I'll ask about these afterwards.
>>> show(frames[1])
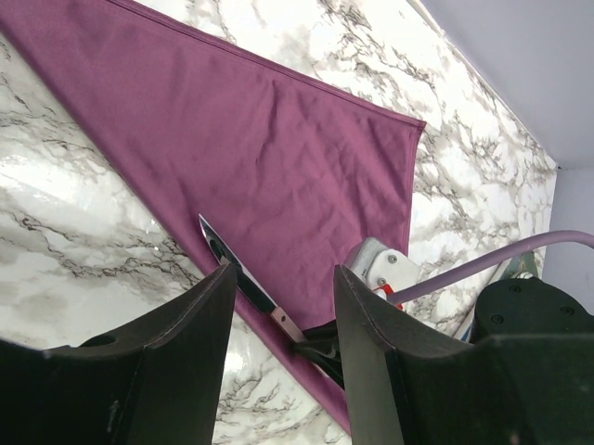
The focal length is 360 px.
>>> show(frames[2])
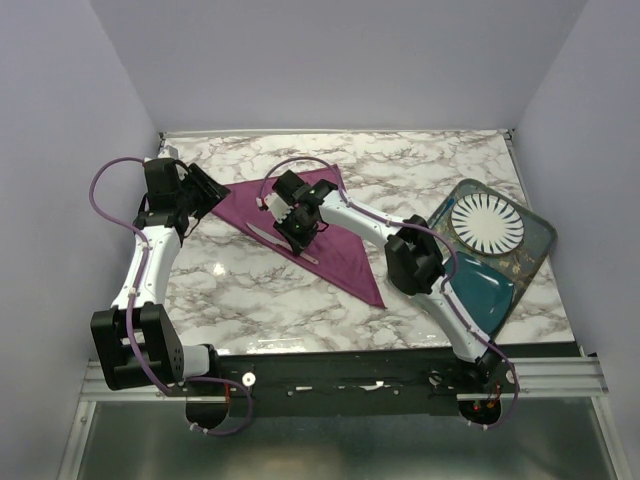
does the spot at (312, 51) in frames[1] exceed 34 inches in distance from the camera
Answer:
No
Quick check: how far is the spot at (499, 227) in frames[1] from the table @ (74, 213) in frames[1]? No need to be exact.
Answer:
26 inches
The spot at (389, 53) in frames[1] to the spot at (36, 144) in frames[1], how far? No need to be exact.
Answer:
15 inches
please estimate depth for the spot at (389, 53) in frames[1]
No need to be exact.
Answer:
18 inches
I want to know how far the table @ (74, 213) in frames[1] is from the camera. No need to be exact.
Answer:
10 inches
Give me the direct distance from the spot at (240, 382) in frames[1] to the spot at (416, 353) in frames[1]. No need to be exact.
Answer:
12 inches
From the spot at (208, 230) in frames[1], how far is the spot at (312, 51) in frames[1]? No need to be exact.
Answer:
8 inches
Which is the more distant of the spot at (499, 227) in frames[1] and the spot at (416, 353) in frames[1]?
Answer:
The spot at (499, 227) in frames[1]
